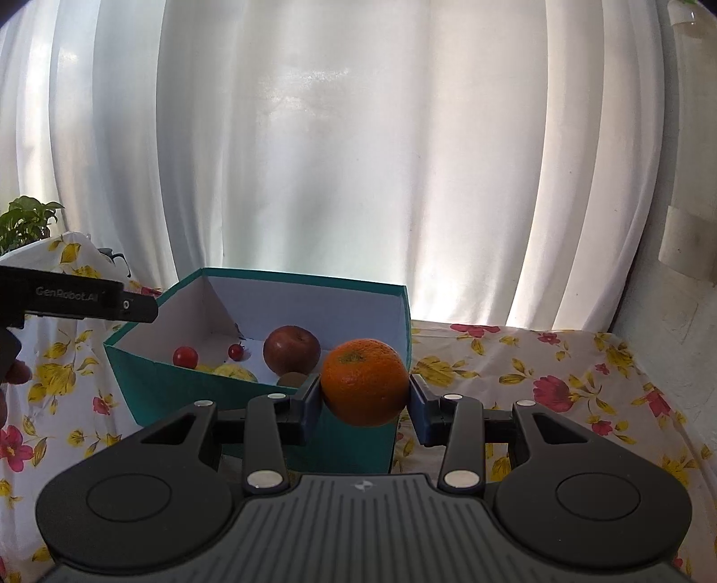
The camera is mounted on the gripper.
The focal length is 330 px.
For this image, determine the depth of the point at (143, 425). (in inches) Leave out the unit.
11.4
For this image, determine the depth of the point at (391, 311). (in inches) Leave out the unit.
16.5
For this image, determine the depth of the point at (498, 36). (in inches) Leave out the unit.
12.7
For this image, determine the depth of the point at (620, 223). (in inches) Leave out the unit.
17.0
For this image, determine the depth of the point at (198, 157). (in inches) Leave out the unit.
17.5
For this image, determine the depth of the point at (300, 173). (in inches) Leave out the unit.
18.1
